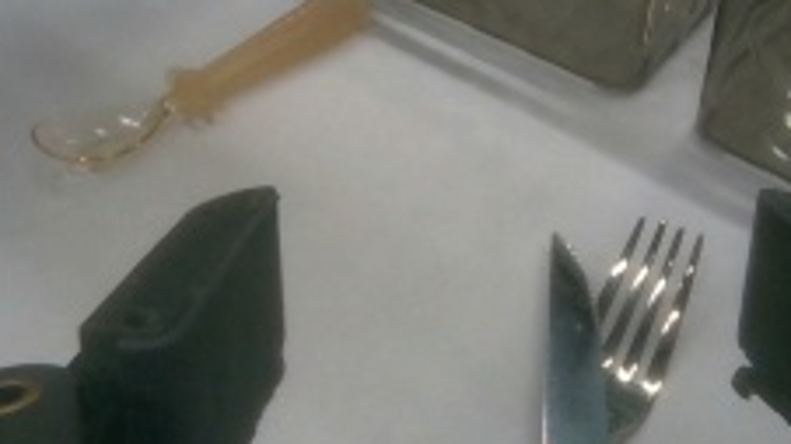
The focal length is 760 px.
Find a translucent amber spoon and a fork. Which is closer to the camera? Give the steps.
Translucent amber spoon: pixel (85, 141), depth ≈ 27.2 cm
Fork: pixel (638, 302), depth ≈ 21.0 cm
Compare the depths: 21.0 < 27.2
Answer: fork
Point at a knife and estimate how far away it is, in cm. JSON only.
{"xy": [575, 414], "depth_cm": 18.5}
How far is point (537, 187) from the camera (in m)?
0.241
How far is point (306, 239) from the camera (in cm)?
23.5
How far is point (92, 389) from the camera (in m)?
0.065
